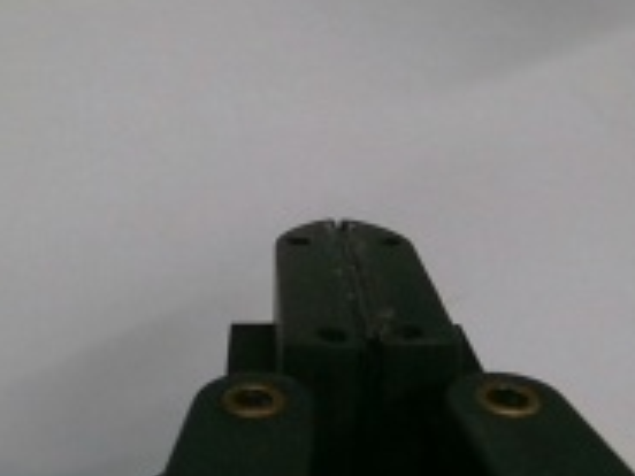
Which one is closer up, the spot at x=308, y=453 or the spot at x=119, y=319?
The spot at x=308, y=453
Report the depth value at the spot at x=122, y=12.
7.8 inches
Depth of the spot at x=329, y=101 from the viewer?
7.6 inches
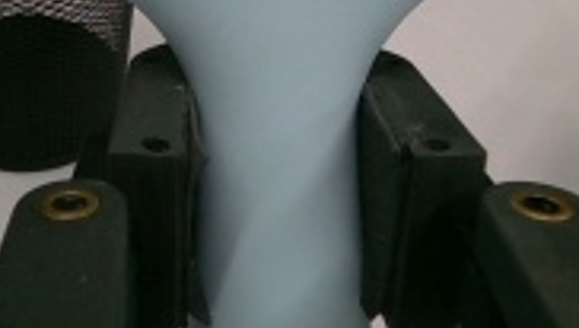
Which one is closer up, the spot at x=173, y=132 or the spot at x=55, y=58?
The spot at x=173, y=132
Report the depth value at the spot at x=240, y=7.
3.4 inches
Depth of the spot at x=526, y=234 from the viewer?
2.9 inches
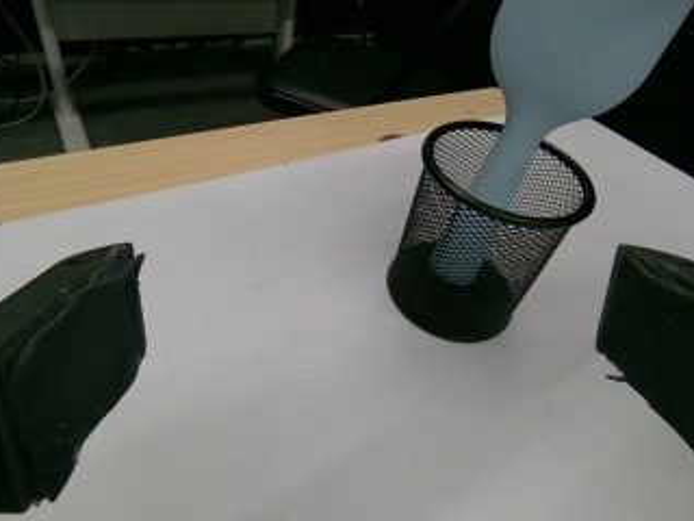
Which one is closer up, the spot at x=20, y=339 or the spot at x=250, y=372?
The spot at x=20, y=339
Report the depth value at the spot at x=63, y=378.
2.6 inches
Depth of the spot at x=489, y=268 from the viewer?
9.5 inches
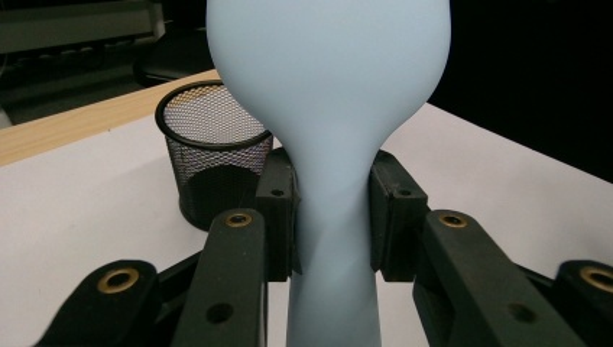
Which one is closer up, the spot at x=25, y=273 or the spot at x=70, y=207?
The spot at x=25, y=273
Report the depth value at the spot at x=226, y=117.
11.0 inches
Depth of the spot at x=367, y=260 from the viewer?
3.9 inches
